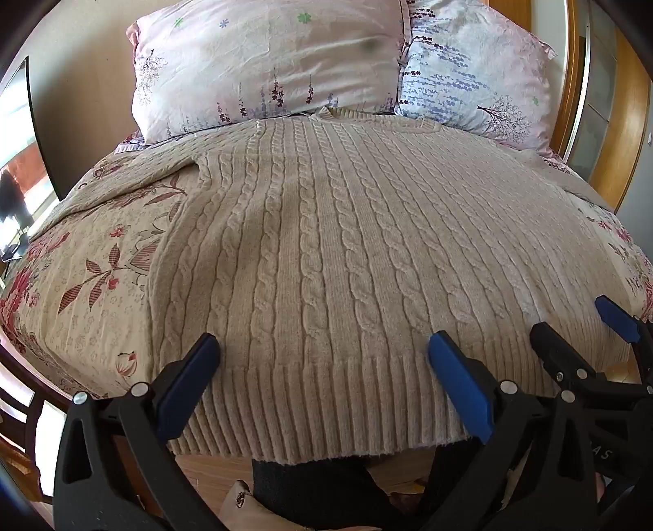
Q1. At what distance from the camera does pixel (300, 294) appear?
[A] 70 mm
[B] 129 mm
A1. B

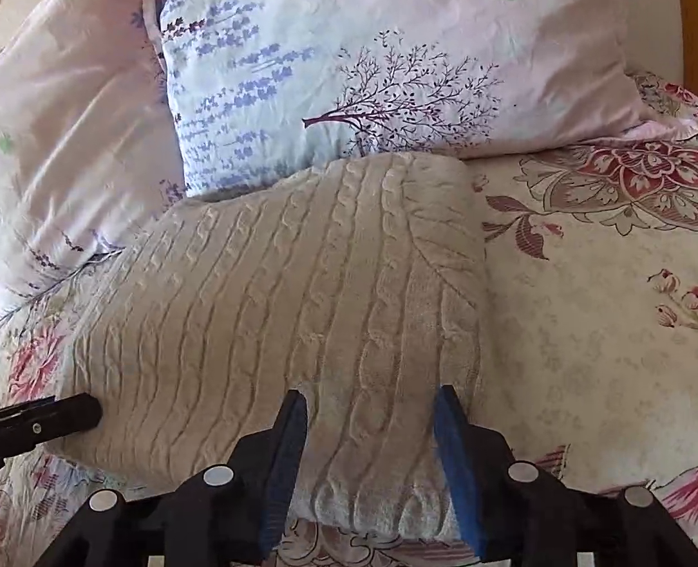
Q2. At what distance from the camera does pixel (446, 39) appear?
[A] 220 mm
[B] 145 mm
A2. A

